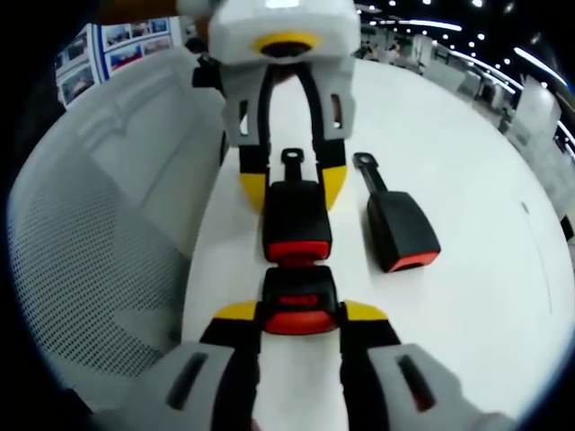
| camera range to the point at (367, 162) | 21.2 cm |
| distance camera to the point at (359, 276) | 14.1 cm |
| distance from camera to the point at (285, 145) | 24.5 cm |
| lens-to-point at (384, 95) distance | 40.4 cm |
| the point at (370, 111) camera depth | 32.1 cm |
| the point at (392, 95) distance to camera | 41.2 cm |
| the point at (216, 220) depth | 17.8 cm |
